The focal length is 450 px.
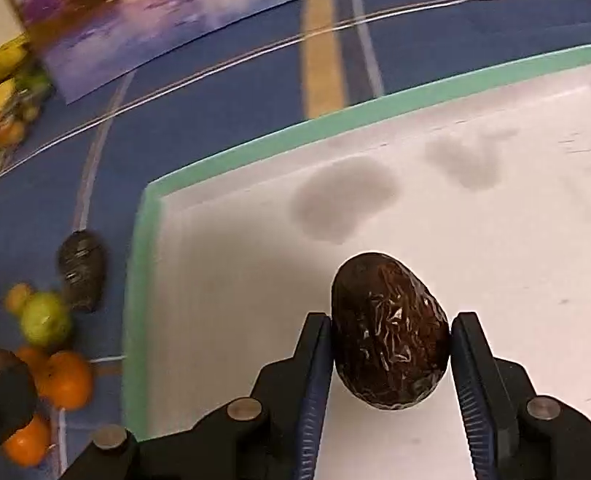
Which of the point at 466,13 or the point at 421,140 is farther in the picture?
the point at 466,13

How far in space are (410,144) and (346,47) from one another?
10.3cm

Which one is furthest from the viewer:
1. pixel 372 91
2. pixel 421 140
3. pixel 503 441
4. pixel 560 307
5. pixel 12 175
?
pixel 12 175

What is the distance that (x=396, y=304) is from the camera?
0.105 m

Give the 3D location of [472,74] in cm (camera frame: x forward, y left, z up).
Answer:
(20.4, -8.8, 8.5)

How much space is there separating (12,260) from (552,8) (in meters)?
0.483

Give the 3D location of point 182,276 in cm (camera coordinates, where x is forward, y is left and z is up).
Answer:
(25.5, 6.6, -2.1)

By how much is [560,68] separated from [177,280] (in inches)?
9.67

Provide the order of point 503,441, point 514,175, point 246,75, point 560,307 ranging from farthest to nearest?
1. point 246,75
2. point 514,175
3. point 560,307
4. point 503,441

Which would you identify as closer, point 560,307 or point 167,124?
point 560,307

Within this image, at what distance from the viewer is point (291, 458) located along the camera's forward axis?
0.070m

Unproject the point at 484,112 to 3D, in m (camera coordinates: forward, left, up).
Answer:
(0.221, -0.102, 0.070)

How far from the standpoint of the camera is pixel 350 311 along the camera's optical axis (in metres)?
0.109

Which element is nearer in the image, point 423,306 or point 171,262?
point 423,306

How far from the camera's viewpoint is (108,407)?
238 mm

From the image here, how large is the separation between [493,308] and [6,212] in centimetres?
44.6

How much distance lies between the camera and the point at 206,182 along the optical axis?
0.853 feet

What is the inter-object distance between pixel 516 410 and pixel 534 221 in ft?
0.463

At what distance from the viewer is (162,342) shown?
0.766 feet

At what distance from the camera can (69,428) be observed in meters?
0.242

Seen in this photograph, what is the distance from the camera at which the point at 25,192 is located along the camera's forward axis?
15.35 inches

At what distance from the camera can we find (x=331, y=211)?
23.4 centimetres

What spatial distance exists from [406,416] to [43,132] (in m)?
0.467
